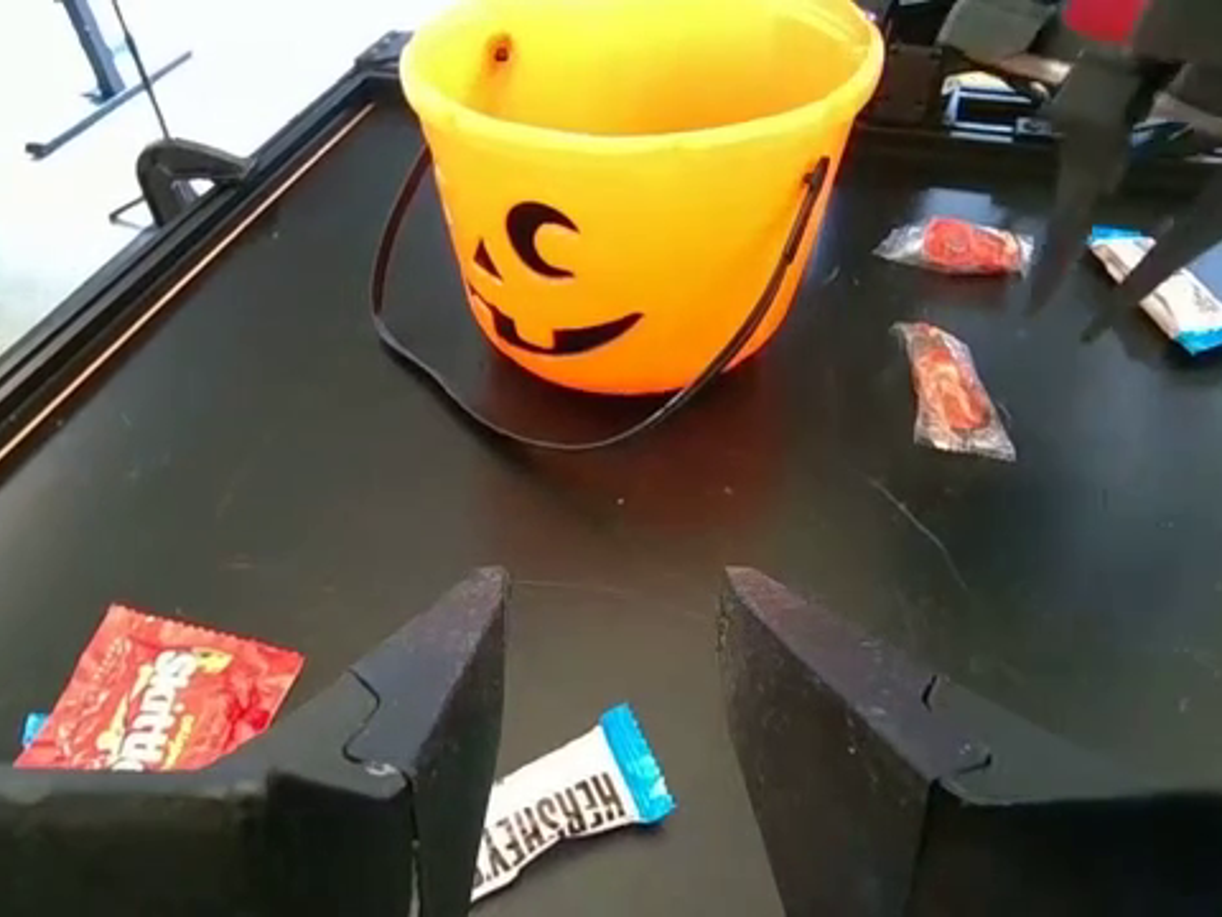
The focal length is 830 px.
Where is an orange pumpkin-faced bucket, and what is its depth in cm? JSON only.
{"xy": [635, 118], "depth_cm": 39.8}
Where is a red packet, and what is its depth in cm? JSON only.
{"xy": [176, 691], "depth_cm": 27.7}
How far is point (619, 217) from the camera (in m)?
0.276
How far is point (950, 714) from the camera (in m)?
0.065
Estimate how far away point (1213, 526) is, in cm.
30.4
